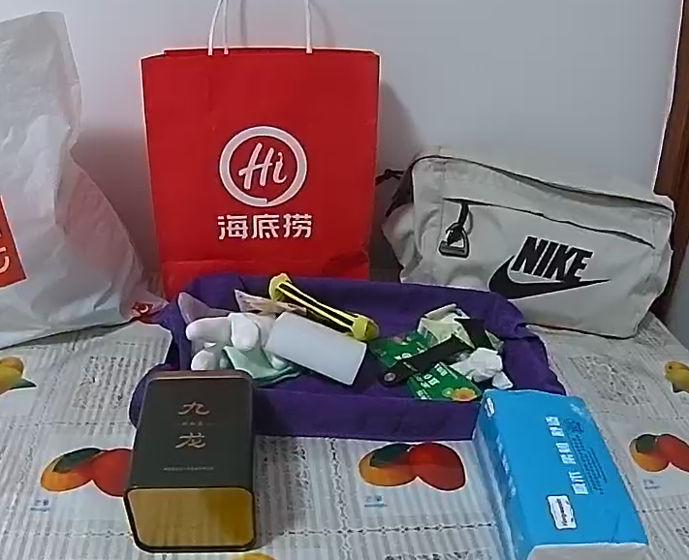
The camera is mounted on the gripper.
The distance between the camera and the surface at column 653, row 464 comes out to 46.5 centimeters.
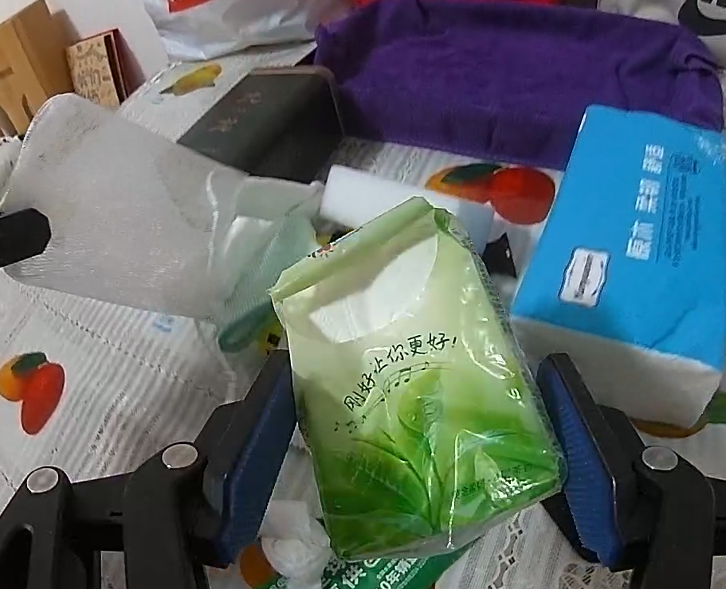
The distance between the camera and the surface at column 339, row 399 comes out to 10.9 centimeters.
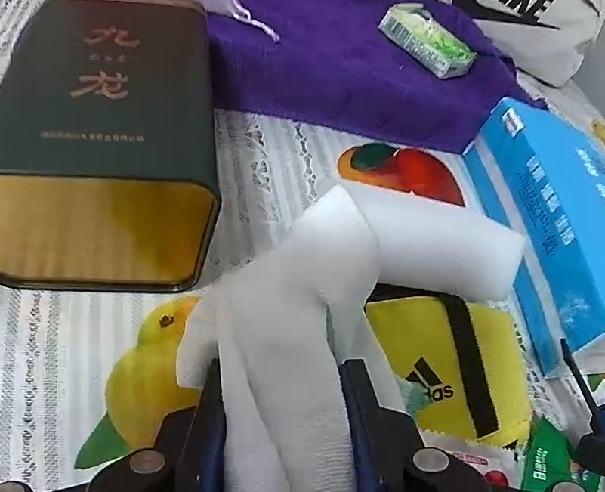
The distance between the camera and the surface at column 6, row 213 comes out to 11.7 centimeters.
